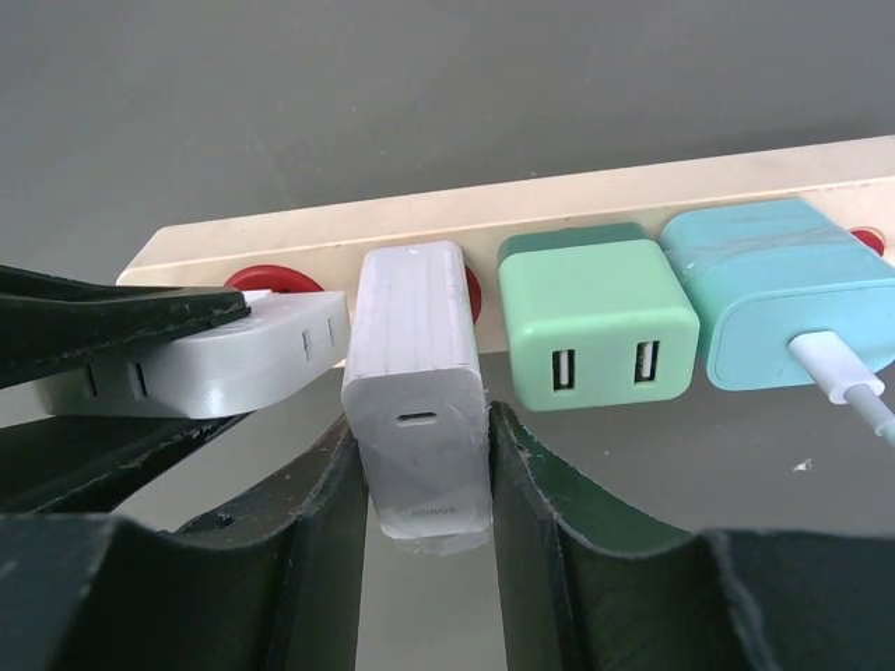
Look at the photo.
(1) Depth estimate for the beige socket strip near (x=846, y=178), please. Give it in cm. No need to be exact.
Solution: 14 cm
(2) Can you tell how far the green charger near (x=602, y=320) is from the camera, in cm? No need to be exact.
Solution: 12 cm
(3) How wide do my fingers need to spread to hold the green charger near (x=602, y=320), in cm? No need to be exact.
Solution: 4 cm
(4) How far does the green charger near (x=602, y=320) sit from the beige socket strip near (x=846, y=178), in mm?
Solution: 87 mm
